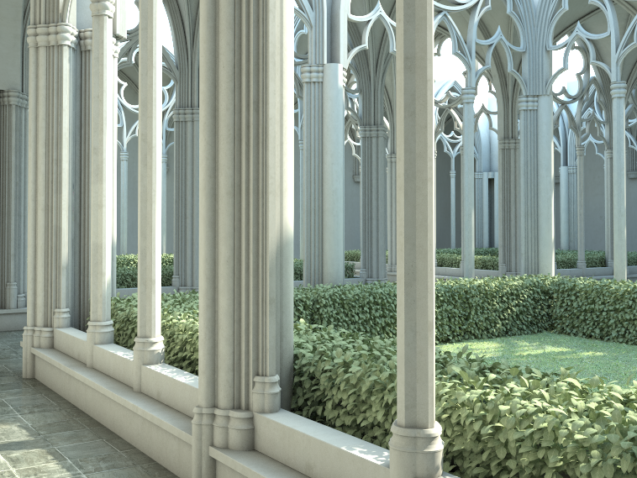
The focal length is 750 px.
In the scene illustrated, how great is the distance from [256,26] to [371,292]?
19.4ft

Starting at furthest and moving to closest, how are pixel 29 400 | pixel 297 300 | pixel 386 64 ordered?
pixel 386 64, pixel 297 300, pixel 29 400

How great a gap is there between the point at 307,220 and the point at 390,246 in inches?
515

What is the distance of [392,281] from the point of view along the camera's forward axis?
23.3m

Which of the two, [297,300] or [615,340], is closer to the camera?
[297,300]

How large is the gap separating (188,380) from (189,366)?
92 cm

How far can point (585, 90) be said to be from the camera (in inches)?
851

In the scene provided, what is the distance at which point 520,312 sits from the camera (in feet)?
38.9

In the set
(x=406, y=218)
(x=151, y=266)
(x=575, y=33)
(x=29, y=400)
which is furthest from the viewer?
(x=575, y=33)

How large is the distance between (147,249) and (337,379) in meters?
2.38

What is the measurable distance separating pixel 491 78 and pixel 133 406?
16.4m

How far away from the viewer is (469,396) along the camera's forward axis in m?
3.75

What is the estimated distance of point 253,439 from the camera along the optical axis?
15.1 feet

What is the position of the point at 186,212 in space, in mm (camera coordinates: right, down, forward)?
(-2583, -526, 14450)

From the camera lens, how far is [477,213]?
31150 mm

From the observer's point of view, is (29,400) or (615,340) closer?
(29,400)

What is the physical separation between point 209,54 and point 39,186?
4577 millimetres

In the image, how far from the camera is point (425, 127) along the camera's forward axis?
3427 mm

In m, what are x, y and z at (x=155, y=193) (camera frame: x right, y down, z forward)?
(-1.37, -0.38, 6.18)

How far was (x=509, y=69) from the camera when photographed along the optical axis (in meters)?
13.0

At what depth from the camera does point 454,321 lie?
1097 centimetres

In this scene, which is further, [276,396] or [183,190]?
[183,190]

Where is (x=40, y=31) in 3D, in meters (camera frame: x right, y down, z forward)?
(-3.20, -2.39, 8.40)
